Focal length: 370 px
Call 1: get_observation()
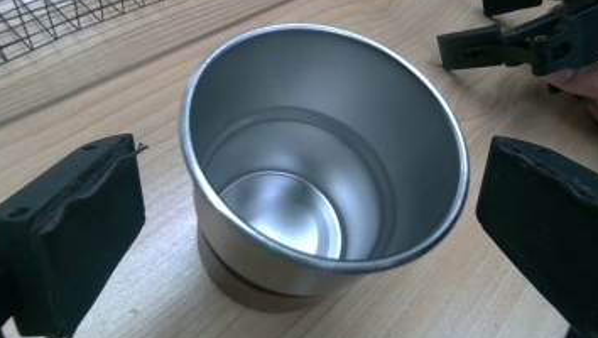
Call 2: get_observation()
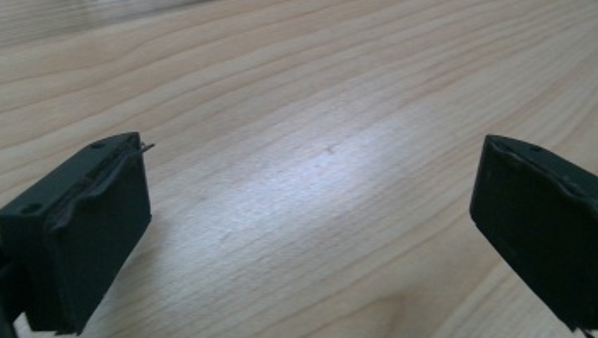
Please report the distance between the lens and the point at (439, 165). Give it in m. 0.145 m
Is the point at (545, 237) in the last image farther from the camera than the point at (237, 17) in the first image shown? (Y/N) N
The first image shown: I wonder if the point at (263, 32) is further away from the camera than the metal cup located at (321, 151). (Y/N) N
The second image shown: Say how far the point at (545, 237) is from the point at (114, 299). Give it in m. 0.105 m
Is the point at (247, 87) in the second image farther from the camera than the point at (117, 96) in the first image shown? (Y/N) N
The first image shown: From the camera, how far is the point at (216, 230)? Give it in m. 0.090 m
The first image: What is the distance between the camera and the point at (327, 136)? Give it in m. 0.134 m
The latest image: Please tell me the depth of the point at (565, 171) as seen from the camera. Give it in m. 0.074 m
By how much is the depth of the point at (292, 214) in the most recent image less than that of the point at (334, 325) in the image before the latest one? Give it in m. 0.032 m
